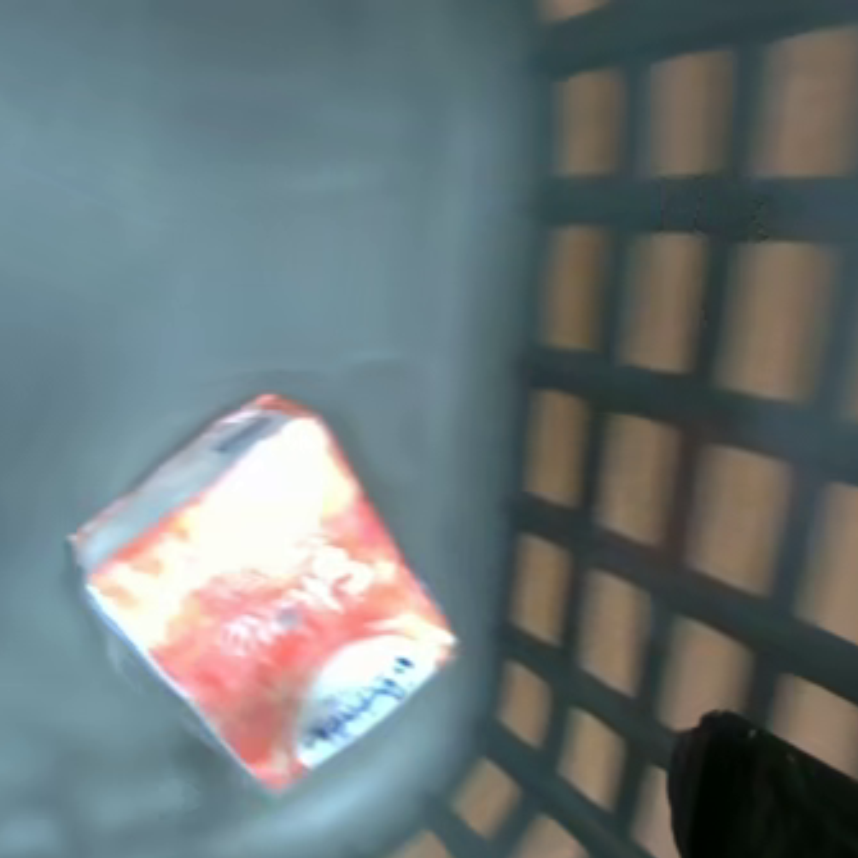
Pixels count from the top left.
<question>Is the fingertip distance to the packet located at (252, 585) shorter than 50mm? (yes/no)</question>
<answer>No.</answer>
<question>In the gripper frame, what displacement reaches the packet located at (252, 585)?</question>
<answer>Left by 13mm; down by 20mm; forward by 64mm.</answer>
